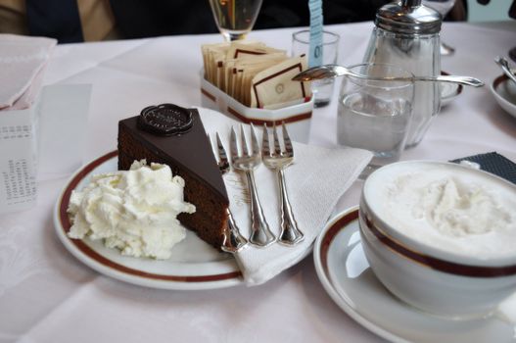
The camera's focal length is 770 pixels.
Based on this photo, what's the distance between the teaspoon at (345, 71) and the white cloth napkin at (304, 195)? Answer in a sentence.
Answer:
The actual distance between the teaspoon at (345, 71) and the white cloth napkin at (304, 195) is close to 110mm.
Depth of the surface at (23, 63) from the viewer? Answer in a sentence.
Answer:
Relative to the camera, the surface at (23, 63) sits at a depth of 574mm.
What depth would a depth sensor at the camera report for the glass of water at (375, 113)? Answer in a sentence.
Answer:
The depth at the glass of water at (375, 113) is 594mm.
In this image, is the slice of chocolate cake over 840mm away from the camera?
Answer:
no
